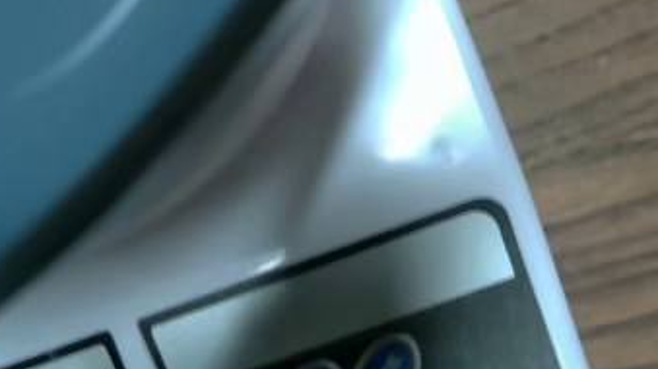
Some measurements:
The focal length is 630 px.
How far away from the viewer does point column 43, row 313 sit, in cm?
The distance between the lens and point column 43, row 313 is 11.1 cm.
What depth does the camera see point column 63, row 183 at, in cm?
From the lens, point column 63, row 183 is about 10.4 cm away.
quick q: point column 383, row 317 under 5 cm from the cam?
Nope
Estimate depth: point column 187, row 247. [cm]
Point column 187, row 247 appears at a camera distance of 11.1 cm.
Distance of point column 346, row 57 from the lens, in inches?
Measured from the camera, point column 346, row 57 is 4.4 in away.
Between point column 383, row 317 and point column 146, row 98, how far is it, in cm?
The Euclidean distance from point column 146, row 98 to point column 383, row 317 measures 5.6 cm.
